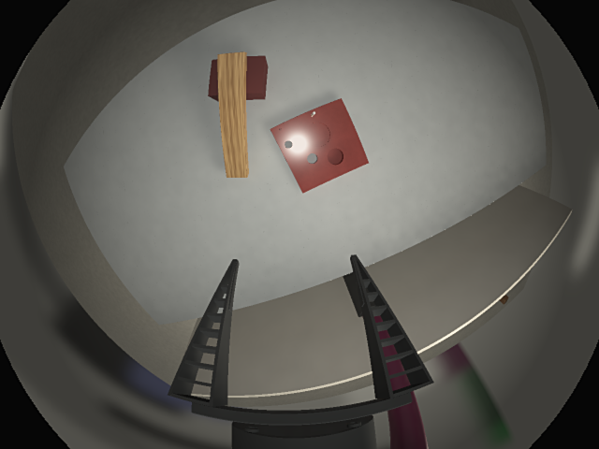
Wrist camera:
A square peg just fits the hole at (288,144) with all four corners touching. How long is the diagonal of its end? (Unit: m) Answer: 0.015 m
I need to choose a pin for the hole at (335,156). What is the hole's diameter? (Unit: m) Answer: 0.034 m
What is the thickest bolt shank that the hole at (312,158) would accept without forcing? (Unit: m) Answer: 0.021 m
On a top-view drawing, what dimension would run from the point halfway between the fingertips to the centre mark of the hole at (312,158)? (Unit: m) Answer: 0.061 m
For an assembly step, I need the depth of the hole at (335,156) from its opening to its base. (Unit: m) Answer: 0.011 m
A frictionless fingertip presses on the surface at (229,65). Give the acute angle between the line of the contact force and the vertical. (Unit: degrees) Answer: 21°
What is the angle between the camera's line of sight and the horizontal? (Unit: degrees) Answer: 67°
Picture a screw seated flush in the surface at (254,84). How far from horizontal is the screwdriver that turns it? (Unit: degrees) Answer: 90°
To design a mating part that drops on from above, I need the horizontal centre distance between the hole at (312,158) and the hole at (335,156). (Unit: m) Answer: 0.047 m
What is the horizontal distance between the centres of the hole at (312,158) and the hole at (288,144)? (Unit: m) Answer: 0.055 m
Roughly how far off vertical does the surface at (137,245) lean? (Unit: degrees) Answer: 90°
